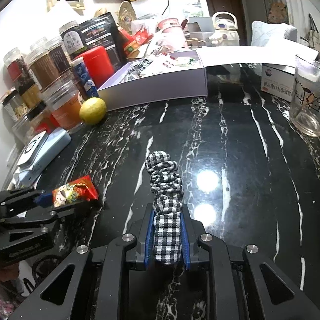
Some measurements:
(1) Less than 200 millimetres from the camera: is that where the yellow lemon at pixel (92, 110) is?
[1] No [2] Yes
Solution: 1
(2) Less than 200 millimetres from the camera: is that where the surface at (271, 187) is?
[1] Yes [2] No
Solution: 1
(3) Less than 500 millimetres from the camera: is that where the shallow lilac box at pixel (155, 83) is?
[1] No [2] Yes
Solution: 2
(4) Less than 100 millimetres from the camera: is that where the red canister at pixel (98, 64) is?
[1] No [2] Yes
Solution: 1
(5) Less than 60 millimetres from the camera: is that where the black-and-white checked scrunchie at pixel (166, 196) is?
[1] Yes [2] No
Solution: 2
